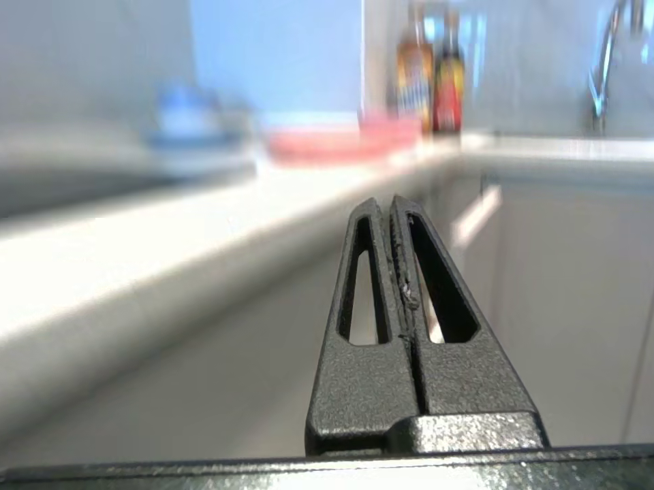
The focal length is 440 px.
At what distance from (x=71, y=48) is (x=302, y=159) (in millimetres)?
544

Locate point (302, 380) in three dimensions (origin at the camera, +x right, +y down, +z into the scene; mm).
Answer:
(-23, 133, 430)

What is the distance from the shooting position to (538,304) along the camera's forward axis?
849 mm

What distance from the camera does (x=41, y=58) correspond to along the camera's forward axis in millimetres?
773

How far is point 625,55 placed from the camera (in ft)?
3.72

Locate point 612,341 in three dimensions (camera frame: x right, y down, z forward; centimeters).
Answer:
(54.9, 18.5, 79.9)

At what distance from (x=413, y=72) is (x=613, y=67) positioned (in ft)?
2.19

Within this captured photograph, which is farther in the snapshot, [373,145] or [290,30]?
[290,30]

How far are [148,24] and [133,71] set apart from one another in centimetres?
10.5

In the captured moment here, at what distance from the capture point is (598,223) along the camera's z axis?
2.479ft

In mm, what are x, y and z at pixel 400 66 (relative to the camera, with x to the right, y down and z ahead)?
(157, -382, 931)

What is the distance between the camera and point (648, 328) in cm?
76.2

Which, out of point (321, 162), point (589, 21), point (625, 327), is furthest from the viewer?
point (589, 21)

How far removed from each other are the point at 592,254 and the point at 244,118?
2.526 ft

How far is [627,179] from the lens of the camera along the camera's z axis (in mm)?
713

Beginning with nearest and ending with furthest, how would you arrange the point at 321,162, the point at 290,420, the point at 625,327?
the point at 290,420, the point at 321,162, the point at 625,327

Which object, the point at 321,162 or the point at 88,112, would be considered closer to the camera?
the point at 321,162

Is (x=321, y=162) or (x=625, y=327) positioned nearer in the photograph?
(x=321, y=162)

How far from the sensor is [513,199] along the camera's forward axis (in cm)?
81.6

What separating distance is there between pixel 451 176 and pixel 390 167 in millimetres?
335

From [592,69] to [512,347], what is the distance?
33.16 inches

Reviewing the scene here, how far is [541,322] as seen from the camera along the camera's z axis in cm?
85.7

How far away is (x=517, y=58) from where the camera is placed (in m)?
1.27
